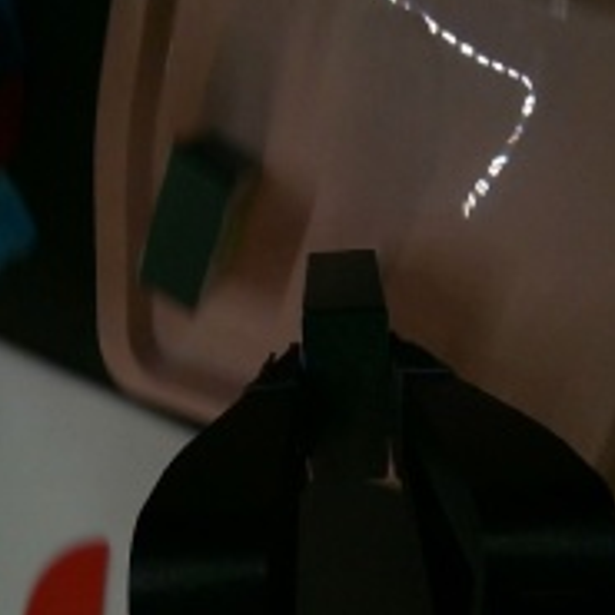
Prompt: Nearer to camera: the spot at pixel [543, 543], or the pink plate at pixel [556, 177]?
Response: spot at pixel [543, 543]

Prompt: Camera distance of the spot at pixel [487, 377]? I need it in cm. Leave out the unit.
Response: 19.5

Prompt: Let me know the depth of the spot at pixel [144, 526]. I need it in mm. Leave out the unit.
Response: 73

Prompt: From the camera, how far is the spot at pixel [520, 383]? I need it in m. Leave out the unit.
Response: 0.193

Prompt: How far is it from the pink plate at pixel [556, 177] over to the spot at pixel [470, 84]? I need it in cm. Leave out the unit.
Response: 3.9

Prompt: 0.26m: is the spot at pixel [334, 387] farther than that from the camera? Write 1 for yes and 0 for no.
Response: 0

